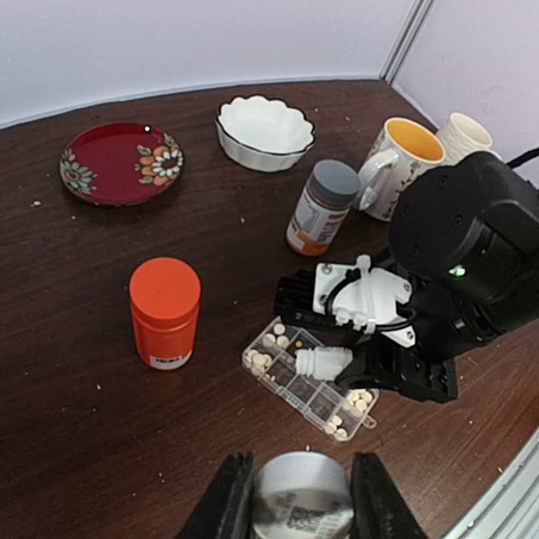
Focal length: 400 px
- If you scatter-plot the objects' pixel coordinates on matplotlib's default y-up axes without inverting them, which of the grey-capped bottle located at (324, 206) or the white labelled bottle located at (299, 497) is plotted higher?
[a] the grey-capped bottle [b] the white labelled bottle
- [b]
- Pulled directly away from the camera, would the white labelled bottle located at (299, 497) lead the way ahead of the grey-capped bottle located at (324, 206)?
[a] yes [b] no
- [b]
